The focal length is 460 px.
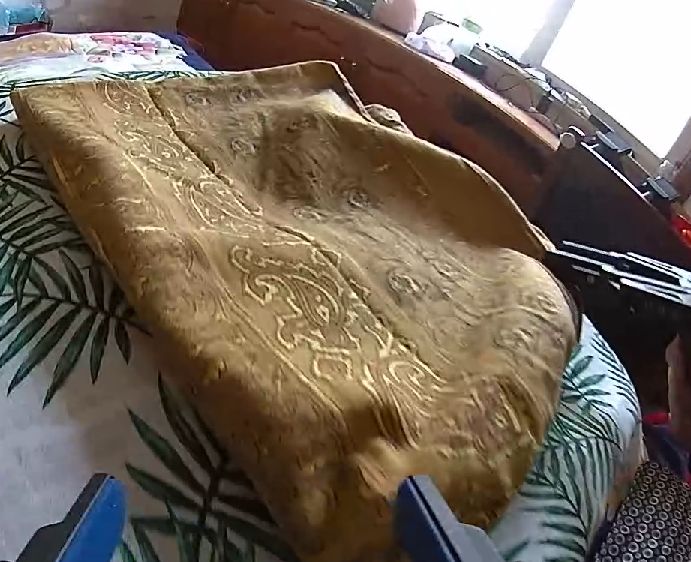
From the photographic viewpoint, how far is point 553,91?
57.17 inches

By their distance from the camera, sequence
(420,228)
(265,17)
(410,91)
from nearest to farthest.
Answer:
(420,228), (410,91), (265,17)

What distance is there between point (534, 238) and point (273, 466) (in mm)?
256

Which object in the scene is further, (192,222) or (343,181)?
(343,181)

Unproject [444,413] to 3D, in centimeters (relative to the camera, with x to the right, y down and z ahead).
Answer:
(3.8, 4.8, 16.8)

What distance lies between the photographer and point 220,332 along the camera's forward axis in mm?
159

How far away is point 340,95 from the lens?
14.91 inches

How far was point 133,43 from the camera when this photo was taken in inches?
47.75

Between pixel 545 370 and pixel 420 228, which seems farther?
pixel 420 228

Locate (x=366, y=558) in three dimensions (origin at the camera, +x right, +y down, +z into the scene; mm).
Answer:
(9, 81, 121)

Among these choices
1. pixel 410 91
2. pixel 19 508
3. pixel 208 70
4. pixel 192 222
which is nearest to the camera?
pixel 19 508

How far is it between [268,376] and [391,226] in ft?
0.513

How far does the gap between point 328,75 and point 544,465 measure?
1.141ft

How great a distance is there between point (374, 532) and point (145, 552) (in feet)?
0.232

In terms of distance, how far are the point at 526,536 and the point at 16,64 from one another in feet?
4.372

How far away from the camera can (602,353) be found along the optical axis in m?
0.353

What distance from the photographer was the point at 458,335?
0.219 meters

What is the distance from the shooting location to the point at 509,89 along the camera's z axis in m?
1.524

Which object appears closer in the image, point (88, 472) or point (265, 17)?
point (88, 472)

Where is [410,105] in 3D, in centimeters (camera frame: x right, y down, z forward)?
(22.8, -58.3, 146.0)

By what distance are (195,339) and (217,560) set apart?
7.5 cm

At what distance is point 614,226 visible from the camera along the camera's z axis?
2.750ft

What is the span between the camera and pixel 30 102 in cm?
22.7
